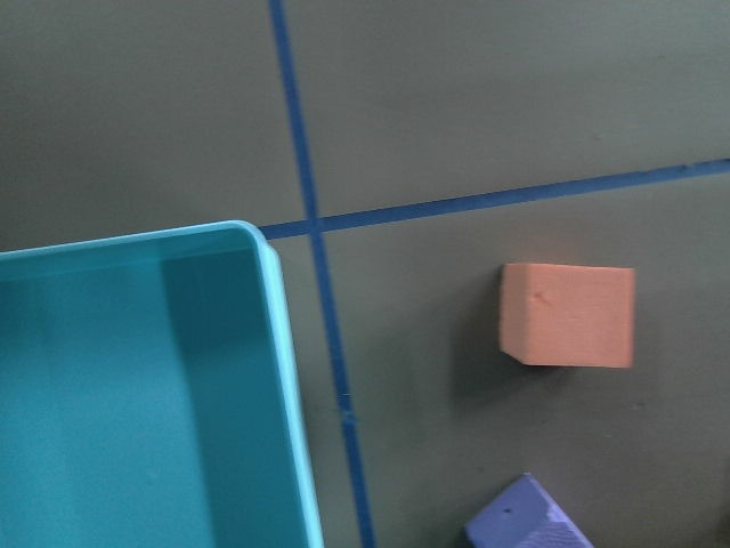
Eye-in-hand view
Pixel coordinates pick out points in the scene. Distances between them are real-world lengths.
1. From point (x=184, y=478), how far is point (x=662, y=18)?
The distance is about 0.447 metres.
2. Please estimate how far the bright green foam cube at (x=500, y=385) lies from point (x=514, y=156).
I don't see the bright green foam cube anywhere in the frame.
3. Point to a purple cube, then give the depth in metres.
(x=527, y=520), 0.345 metres
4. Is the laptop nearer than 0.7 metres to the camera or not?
No laptop in view, so I can't say.
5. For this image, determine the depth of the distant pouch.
I don't see the distant pouch anywhere in the frame.
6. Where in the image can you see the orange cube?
(x=569, y=314)
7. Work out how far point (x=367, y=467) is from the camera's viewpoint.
0.359 metres from the camera.
